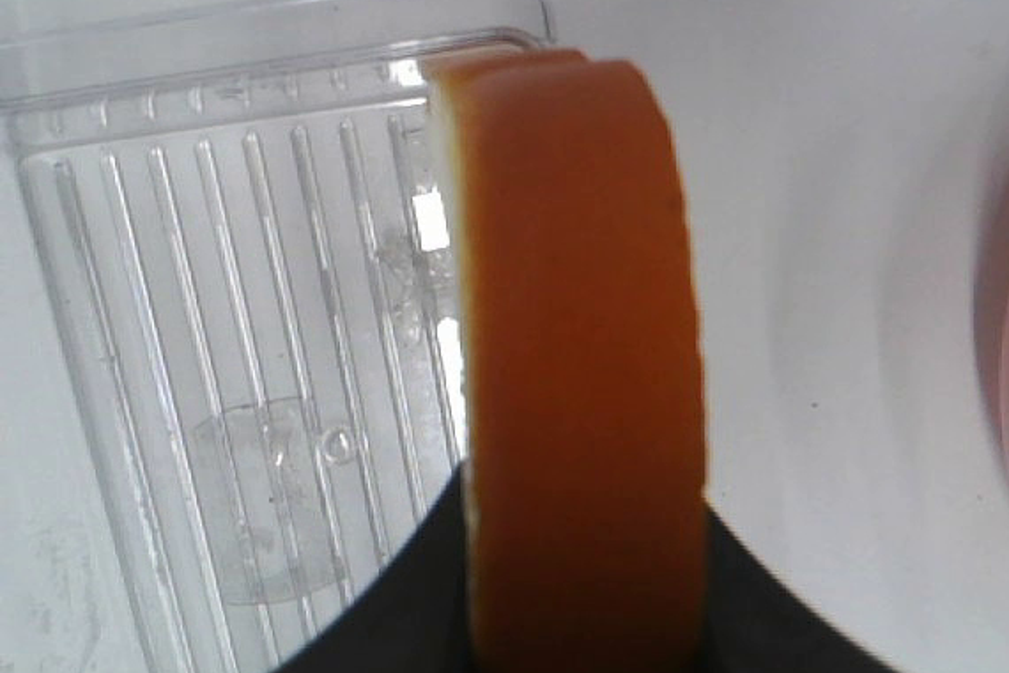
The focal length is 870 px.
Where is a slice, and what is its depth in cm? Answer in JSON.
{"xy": [585, 482], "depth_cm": 7.1}
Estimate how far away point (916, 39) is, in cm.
20.2
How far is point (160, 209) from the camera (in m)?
0.208
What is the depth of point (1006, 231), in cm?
21.0
